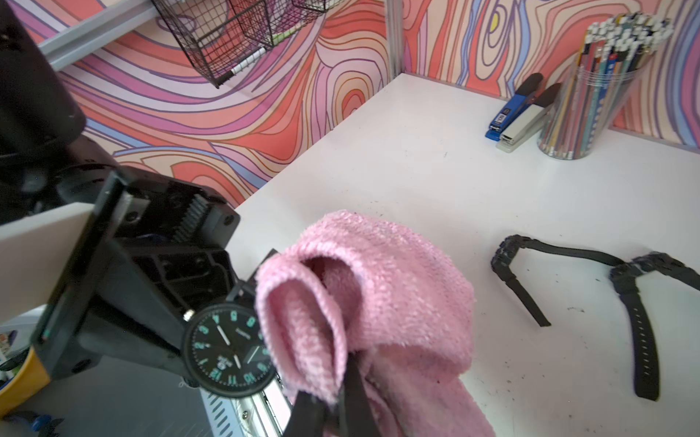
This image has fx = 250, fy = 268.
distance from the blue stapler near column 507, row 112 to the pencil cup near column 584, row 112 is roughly 126 mm
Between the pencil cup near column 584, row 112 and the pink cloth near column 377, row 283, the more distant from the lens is the pencil cup.
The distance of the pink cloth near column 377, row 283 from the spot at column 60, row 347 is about 151 mm.
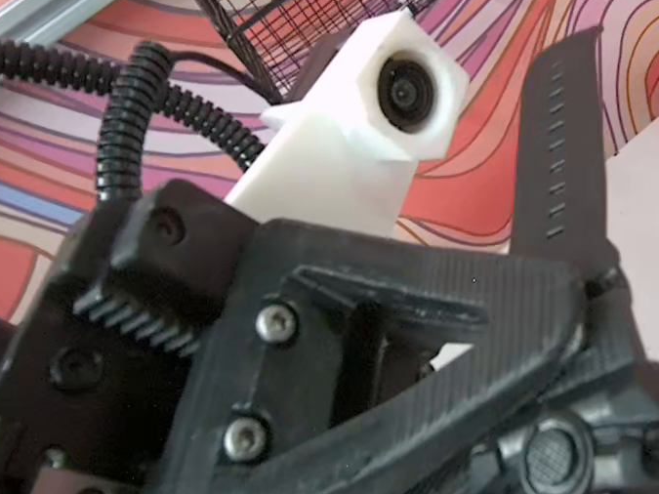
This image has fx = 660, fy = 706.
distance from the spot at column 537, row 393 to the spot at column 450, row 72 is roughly 115 mm
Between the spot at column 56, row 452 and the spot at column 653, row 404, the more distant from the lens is the spot at column 56, row 452.
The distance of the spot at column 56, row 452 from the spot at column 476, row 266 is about 85 mm.
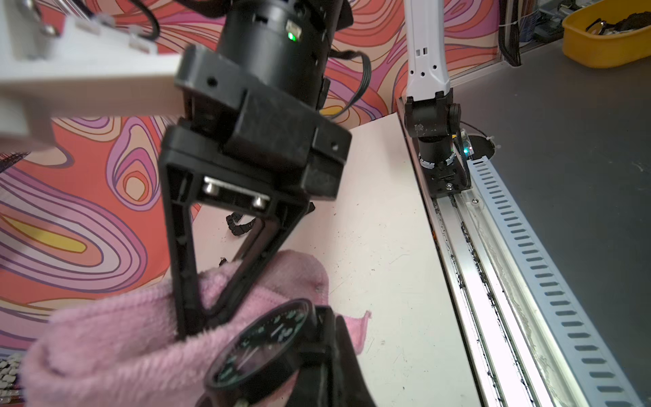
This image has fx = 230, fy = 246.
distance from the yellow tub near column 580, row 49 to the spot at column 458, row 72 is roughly 235 mm
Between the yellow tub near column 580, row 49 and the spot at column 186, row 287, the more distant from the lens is the yellow tub near column 580, row 49.
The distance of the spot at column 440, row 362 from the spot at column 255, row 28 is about 360 mm.
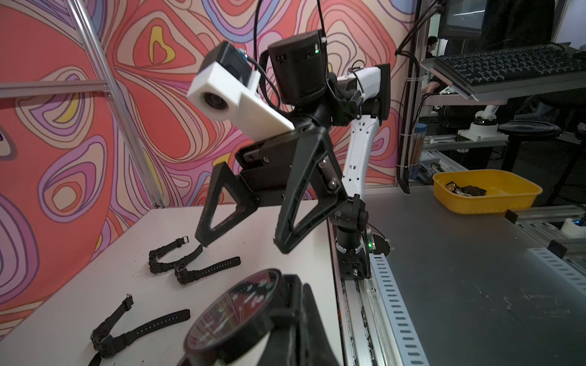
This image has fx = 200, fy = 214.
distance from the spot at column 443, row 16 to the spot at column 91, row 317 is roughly 977 mm
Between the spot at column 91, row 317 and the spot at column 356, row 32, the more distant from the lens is the spot at column 356, row 32.
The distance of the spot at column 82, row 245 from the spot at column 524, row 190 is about 1314 mm.
